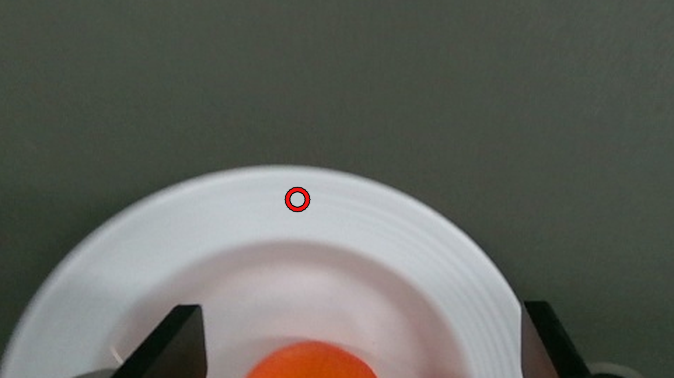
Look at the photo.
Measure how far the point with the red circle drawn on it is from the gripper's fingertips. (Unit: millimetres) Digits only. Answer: 73
